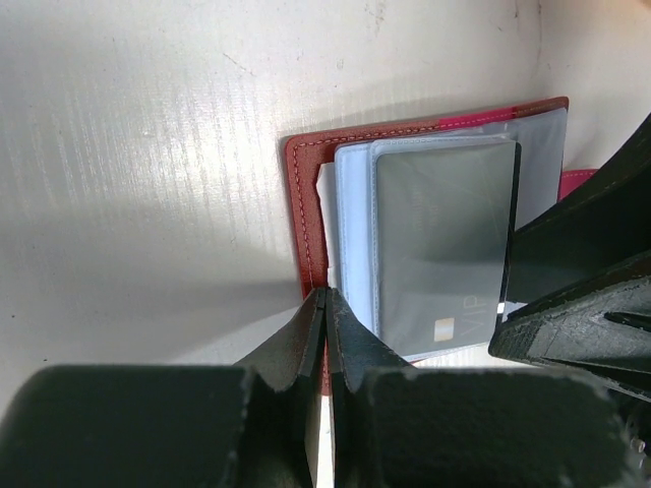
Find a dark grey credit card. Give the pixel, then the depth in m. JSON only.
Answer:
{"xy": [442, 245], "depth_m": 0.151}

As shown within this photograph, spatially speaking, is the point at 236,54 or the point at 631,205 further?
the point at 631,205

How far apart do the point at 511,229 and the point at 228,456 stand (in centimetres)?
15.2

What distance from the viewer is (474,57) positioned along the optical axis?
169 millimetres

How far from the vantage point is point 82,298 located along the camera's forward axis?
11.2 centimetres

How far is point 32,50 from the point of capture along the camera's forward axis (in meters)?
0.096

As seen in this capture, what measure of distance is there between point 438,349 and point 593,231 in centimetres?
7.6

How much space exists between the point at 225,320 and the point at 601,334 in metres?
0.123

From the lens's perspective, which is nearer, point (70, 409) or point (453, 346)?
point (70, 409)

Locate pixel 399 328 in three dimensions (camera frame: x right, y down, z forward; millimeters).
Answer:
(29, 31, 160)

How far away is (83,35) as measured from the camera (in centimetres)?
10.0

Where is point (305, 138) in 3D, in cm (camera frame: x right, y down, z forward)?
(-0.7, -3.7, 13.4)

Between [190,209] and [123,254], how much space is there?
2.3cm

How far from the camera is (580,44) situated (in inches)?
8.07

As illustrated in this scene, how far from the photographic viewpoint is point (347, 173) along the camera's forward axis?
0.136 m

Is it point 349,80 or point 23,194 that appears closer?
point 23,194

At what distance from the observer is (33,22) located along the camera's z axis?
3.73 inches

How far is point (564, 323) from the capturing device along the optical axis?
0.410 feet
